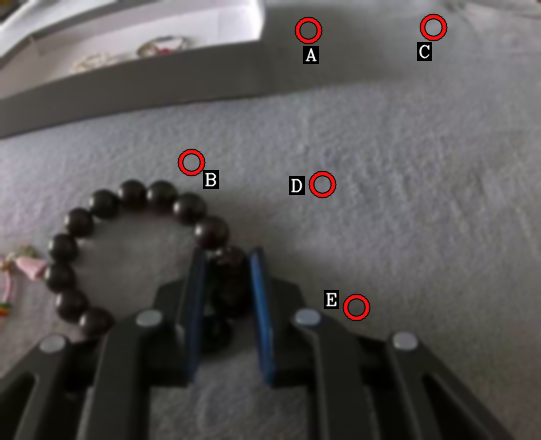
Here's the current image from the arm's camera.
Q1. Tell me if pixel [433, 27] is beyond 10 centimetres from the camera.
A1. Yes.

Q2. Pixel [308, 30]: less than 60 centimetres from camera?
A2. Yes.

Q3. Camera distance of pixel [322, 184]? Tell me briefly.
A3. The camera sees pixel [322, 184] at a depth of 14.1 centimetres.

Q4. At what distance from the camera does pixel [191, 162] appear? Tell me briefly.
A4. Pixel [191, 162] lies at roughly 15.3 centimetres from the camera.

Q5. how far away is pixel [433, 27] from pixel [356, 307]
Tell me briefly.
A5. The distance of pixel [356, 307] from pixel [433, 27] is about 29.6 centimetres.

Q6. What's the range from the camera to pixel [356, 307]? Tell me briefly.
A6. Seen from the camera, pixel [356, 307] lies at a depth of 10.7 centimetres.

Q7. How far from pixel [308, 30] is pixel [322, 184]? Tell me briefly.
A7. Straight-line distance, pixel [322, 184] to pixel [308, 30]: 18.1 centimetres.

